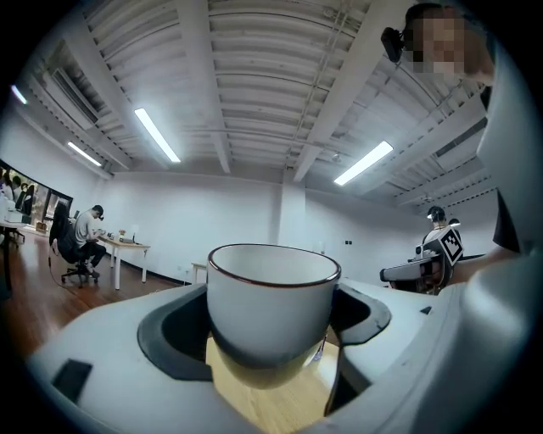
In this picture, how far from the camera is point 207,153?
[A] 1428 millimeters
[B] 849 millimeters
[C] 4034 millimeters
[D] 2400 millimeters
[D]

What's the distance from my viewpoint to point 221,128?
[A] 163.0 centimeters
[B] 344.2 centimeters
[A]

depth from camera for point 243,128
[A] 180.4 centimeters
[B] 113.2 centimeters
[A]

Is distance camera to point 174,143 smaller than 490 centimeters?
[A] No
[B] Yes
[B]

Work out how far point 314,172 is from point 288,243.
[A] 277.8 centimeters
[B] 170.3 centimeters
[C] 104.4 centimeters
[B]

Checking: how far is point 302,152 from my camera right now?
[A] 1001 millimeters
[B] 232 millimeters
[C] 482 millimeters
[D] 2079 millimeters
[D]

